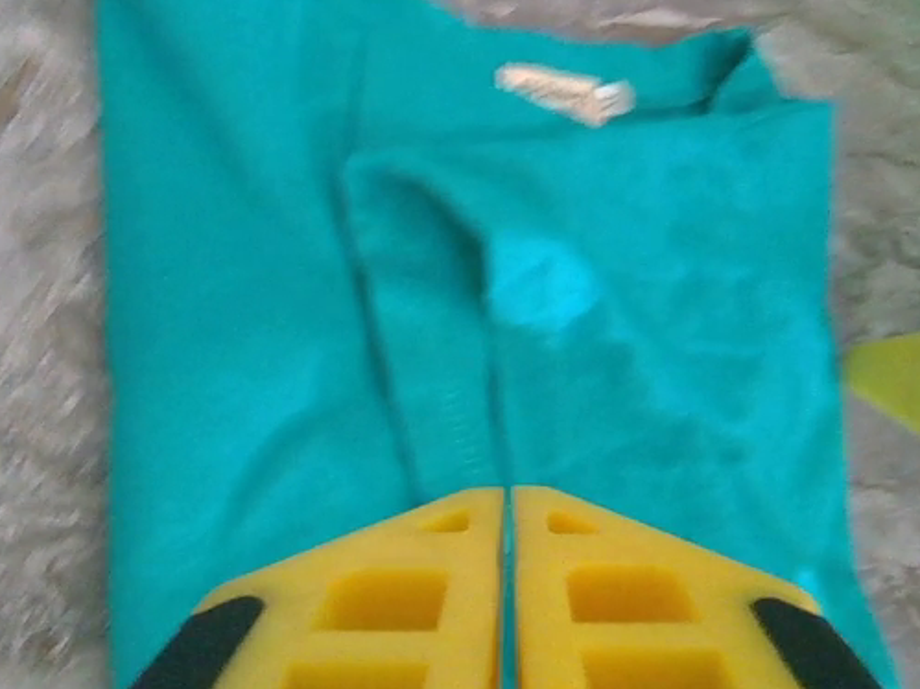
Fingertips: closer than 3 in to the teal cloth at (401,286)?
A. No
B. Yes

A. No

